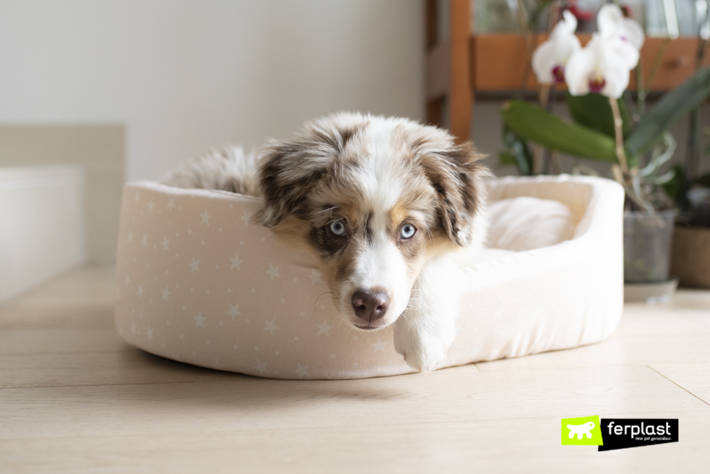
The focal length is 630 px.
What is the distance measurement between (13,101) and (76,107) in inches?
14.5

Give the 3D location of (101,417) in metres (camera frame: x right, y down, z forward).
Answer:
(-0.61, 0.43, 1.50)

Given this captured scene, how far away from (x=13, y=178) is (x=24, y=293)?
56 cm

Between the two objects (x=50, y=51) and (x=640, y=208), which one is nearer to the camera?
(x=640, y=208)

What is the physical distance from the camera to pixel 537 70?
2844 mm

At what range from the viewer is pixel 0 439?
138 centimetres

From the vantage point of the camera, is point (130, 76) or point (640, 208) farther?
point (130, 76)

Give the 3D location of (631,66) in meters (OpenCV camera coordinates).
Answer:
(1.16, -0.71, 2.64)

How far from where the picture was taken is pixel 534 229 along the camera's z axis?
2355mm

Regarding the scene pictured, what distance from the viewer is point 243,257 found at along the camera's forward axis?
1.71 m

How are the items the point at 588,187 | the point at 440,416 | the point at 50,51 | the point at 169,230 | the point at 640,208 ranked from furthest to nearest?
the point at 50,51 > the point at 640,208 > the point at 588,187 > the point at 169,230 > the point at 440,416

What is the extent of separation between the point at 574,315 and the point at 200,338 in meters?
1.16

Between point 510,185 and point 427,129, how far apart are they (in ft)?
3.93

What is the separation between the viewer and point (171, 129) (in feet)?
13.0

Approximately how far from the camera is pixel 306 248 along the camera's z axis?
1.66m

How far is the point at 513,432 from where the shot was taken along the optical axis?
4.60ft

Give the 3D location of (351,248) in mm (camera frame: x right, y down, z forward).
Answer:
(-10, 29, 1536)

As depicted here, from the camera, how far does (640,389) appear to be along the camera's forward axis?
1.68 metres

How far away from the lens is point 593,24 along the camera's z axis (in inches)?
137

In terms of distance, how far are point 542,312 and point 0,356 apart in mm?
1714

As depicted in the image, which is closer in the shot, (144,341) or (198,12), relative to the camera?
(144,341)

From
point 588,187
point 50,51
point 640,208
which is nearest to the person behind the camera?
point 588,187

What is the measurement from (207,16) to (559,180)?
94.9 inches
